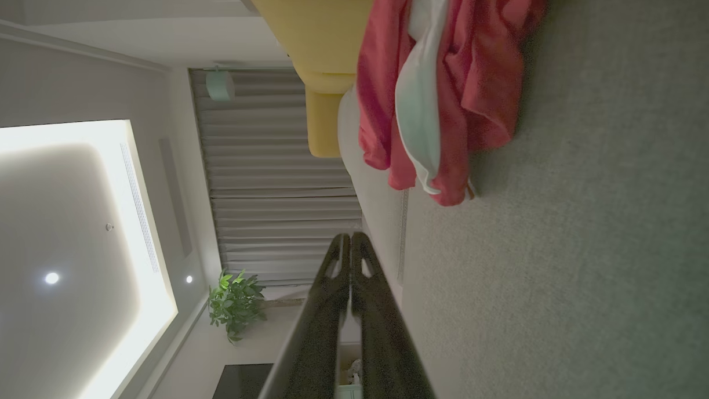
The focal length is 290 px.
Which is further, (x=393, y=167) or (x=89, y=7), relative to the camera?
(x=89, y=7)

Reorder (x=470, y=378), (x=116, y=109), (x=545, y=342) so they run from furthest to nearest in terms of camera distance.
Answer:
(x=116, y=109), (x=470, y=378), (x=545, y=342)

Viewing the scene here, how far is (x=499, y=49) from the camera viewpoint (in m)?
0.141

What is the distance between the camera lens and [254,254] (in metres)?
4.046

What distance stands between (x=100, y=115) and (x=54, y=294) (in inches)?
57.42

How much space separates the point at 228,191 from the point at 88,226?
1.674 metres

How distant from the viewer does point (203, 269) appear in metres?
4.016

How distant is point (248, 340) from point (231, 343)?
191 mm

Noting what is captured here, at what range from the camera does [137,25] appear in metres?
1.654

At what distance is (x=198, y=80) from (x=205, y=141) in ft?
2.275

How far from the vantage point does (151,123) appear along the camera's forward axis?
3.036 meters

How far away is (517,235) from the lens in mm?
164

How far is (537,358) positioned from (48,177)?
111.30 inches

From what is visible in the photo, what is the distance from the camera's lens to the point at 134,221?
2698 millimetres

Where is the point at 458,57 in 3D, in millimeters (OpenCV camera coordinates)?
(53, -72, 150)

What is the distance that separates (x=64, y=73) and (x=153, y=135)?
1109 millimetres

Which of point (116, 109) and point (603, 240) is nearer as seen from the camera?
point (603, 240)

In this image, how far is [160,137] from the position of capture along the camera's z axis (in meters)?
3.195

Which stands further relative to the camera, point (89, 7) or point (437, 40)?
point (89, 7)

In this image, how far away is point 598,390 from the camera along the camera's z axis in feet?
0.370

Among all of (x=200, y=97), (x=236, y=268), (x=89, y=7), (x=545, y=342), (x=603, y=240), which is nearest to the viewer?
(x=603, y=240)

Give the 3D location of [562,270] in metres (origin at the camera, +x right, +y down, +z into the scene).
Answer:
(0.099, 0.034, 0.133)

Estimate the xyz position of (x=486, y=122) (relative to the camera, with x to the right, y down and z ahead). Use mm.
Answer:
(79, -46, 175)
